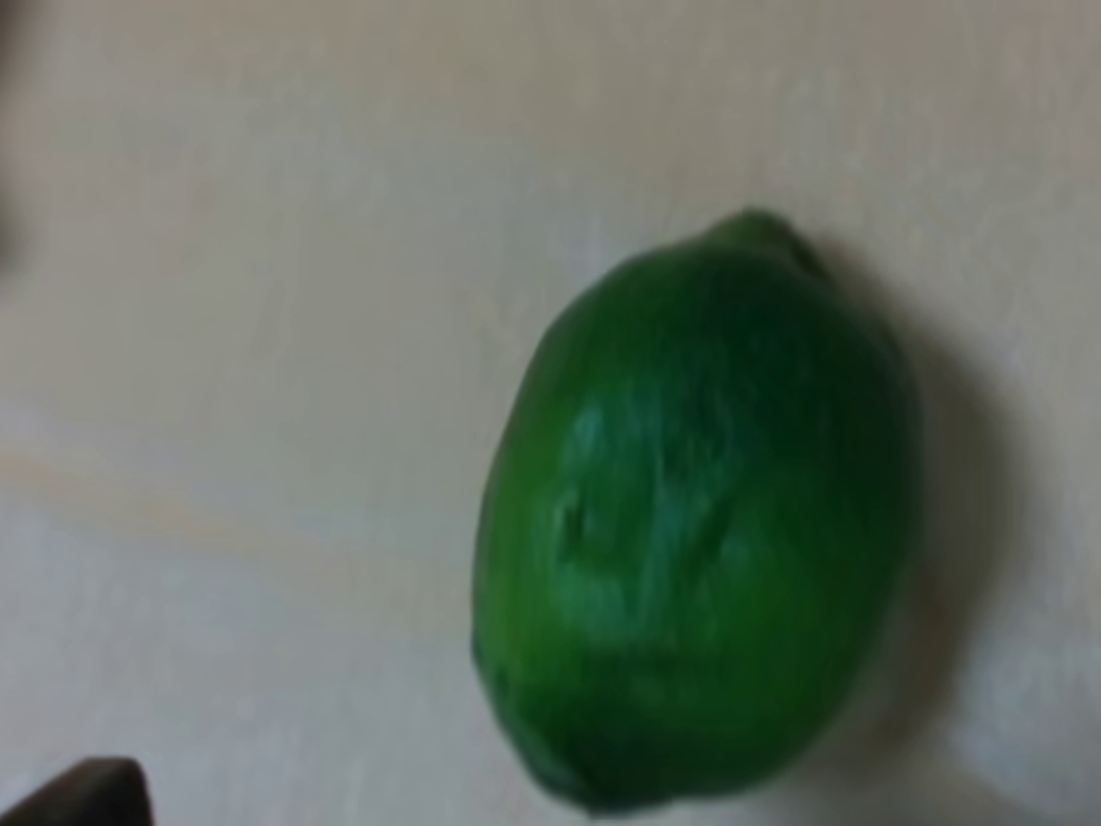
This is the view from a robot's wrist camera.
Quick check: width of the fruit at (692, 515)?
0.058 meters

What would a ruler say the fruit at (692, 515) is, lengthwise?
0.091 meters

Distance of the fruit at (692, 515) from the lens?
0.159 meters

